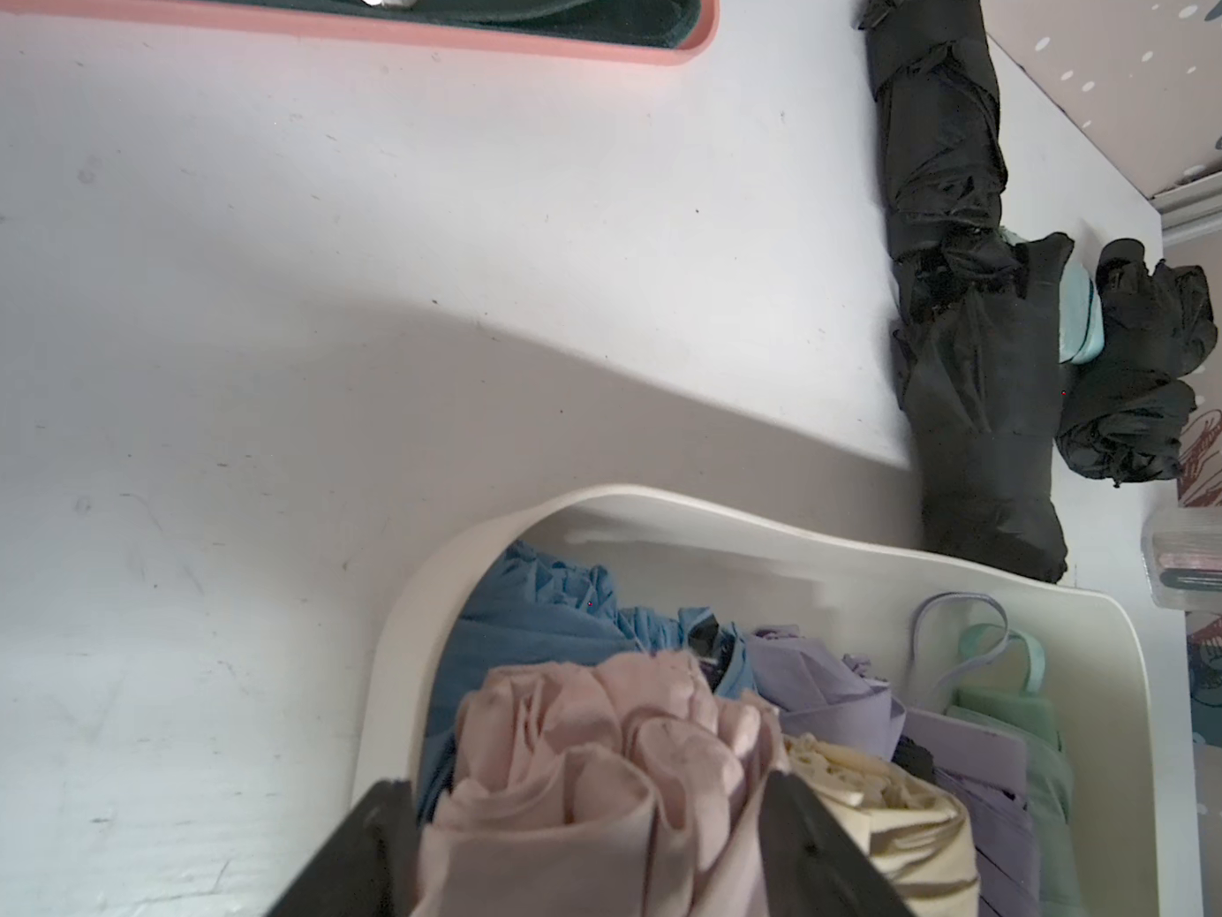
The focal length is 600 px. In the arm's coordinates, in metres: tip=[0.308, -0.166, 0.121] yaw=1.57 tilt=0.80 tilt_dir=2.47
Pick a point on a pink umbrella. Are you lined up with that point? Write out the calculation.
Pink umbrella: at (579, 826)
Spot straight below the gripper: (509, 747)
Gap right in the image ≈ 0.006 m
Gap up in the image ≈ -0.009 m
Image right, in the arm's axes = (cos(yaw), sin(yaw)) = (cos(1.57), sin(1.57)) = (0.001, 1.000)
Image up, in the arm's axes = (-sin(yaw), cos(yaw)) = (-1.000, 0.001)
Move = gap right × image right + gap up × image up = 0.006 × (0.001, 1.000) + (-0.009) × (-1.000, 0.001) = (0.009, 0.006) m
New position = tip + move = (0.308, -0.166) + (0.009, 0.006) = (0.317, -0.160) m
Distance to move = √(0.009² + 0.006²) = 0.011 m
Lined up (within 0.02 m)? 0.011 < 0.02, so yes
